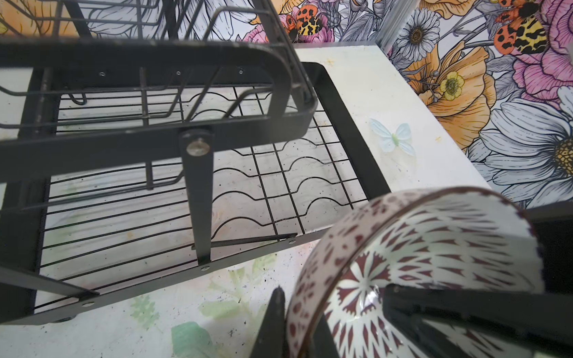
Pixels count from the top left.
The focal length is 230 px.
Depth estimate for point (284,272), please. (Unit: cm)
It's roughly 31.1cm from the lens.
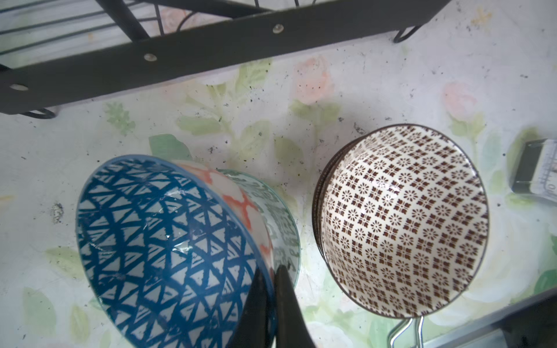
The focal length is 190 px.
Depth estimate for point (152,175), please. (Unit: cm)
It's roughly 11.4cm from the lens.
